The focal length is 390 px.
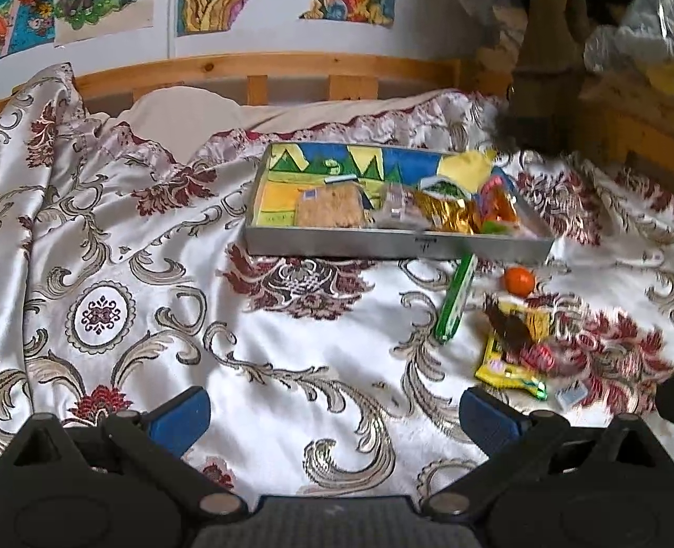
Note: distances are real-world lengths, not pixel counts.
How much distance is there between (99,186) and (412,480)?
49.9 cm

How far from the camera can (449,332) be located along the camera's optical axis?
0.998 feet

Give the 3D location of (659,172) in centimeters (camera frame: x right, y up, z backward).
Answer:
(50.5, 16.9, -44.0)

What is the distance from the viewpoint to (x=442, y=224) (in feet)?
1.35

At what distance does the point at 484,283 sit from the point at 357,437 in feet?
0.74

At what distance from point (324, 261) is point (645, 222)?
40.2 centimetres

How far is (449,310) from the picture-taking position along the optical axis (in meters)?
0.33

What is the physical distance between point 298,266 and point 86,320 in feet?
0.72

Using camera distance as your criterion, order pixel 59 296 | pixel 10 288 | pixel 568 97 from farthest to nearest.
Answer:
pixel 568 97
pixel 59 296
pixel 10 288

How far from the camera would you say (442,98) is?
2.479 ft

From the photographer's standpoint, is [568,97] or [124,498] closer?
[124,498]

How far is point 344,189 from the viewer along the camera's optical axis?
1.533 feet

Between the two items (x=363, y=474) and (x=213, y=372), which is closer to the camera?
(x=363, y=474)

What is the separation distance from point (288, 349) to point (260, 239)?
0.14 meters

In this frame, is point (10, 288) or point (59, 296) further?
point (59, 296)

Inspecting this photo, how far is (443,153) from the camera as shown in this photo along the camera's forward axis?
0.60 metres

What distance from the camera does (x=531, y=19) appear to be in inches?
19.91

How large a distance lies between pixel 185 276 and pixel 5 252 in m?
0.19

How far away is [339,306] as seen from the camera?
1.162 feet

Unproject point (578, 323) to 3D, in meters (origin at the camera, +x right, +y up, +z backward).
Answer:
(0.228, -0.044, -0.315)

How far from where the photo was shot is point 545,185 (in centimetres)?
54.1

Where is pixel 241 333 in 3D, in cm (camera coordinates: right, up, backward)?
(-7.8, -4.8, -30.9)

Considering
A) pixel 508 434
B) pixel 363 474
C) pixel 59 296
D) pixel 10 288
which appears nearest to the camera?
pixel 508 434
